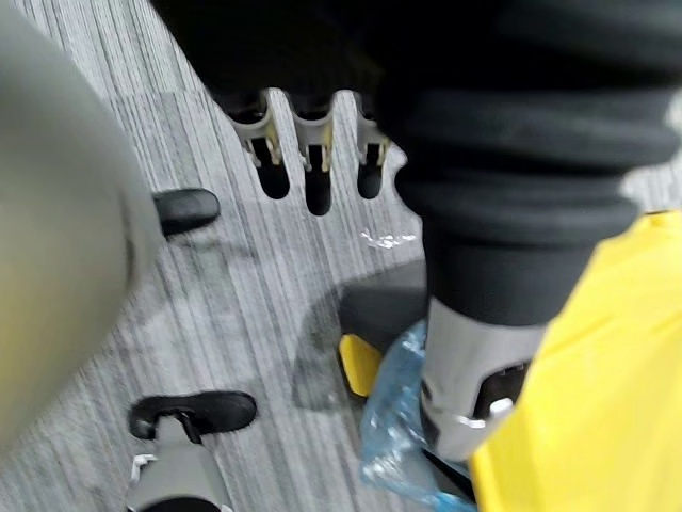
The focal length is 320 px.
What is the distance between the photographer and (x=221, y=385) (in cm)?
56.4

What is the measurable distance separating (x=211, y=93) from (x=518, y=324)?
0.301ft

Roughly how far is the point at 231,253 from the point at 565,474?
1.729 ft

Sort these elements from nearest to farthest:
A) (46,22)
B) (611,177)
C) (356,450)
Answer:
(611,177) < (46,22) < (356,450)

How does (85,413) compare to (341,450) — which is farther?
(341,450)

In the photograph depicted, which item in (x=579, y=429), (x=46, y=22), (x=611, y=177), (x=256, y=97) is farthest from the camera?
(x=46, y=22)

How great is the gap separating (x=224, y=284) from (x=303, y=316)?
15.4 centimetres

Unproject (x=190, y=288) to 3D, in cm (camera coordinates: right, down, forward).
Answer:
(-27.2, 4.0, 54.8)

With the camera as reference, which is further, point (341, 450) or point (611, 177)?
point (341, 450)

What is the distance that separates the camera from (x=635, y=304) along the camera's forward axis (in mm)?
284

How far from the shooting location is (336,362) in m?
0.639

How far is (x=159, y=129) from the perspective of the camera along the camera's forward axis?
529 millimetres

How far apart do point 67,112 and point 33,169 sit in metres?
0.058

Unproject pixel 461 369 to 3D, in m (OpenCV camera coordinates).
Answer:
(0.031, 0.029, 0.089)

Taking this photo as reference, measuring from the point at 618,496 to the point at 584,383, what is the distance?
0.115m

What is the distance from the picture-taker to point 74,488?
48.8cm

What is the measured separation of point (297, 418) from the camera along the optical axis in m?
0.611

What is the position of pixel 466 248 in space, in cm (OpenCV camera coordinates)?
(2.4, -0.3, 6.6)

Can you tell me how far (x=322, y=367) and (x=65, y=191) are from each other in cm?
53.0

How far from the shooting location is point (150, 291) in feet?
1.730

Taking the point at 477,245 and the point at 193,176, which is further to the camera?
the point at 193,176

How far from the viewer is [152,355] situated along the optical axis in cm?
52.8

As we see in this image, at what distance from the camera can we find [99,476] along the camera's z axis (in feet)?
1.636
